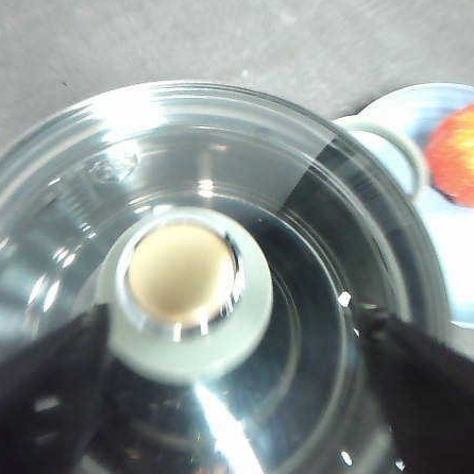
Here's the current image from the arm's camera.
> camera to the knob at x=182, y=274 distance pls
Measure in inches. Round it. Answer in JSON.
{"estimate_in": 7}
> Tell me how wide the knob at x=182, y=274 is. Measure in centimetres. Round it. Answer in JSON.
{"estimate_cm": 4}
